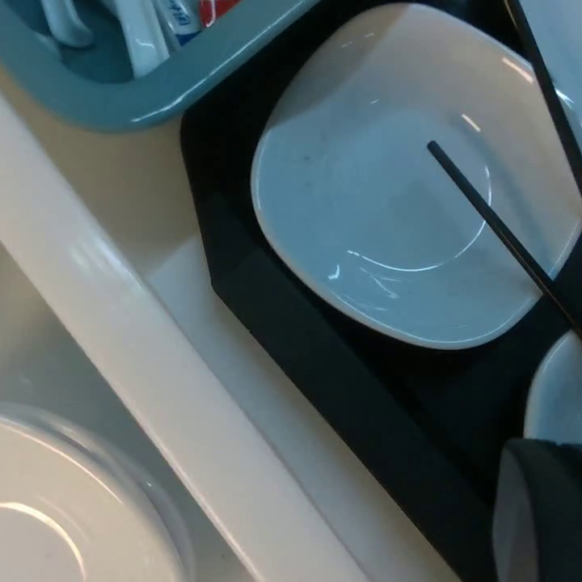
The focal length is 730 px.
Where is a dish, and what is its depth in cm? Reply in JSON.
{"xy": [373, 227], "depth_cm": 30.0}
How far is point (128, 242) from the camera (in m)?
0.295
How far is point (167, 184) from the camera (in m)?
0.298
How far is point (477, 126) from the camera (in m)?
0.306
